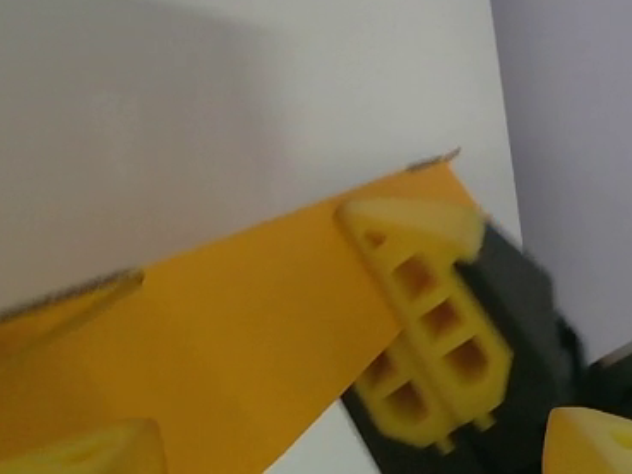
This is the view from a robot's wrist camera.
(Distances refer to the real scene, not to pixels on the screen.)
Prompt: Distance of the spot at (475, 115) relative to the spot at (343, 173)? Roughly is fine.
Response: Estimated: 10 in.

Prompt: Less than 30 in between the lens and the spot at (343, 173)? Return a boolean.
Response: true

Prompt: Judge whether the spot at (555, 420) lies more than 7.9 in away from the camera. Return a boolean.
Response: false

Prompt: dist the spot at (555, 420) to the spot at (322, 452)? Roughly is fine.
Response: Straight line: 13 in.

